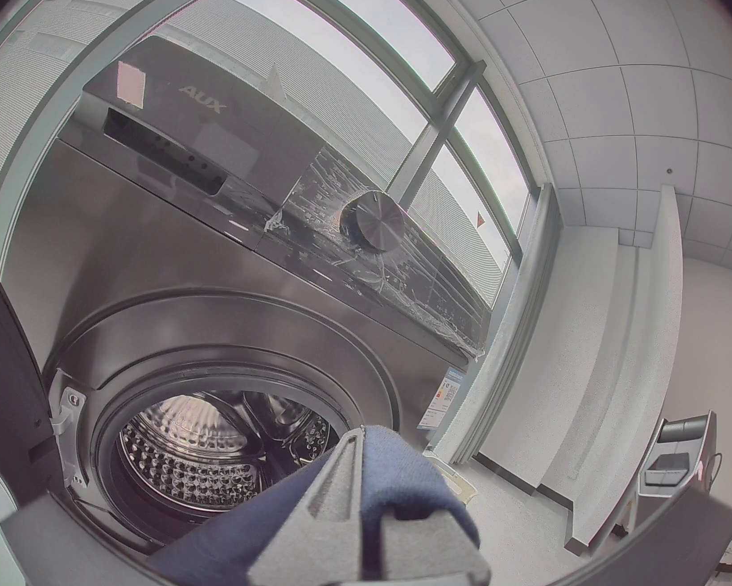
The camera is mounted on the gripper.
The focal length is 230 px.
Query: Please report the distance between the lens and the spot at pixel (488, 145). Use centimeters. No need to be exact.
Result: About 148 centimeters.
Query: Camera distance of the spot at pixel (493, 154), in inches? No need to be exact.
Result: About 60 inches.
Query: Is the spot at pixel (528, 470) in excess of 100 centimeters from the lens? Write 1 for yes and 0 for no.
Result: 1
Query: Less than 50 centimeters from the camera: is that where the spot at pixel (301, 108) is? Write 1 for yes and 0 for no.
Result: 0
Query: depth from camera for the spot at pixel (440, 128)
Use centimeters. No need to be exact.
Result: About 111 centimeters.
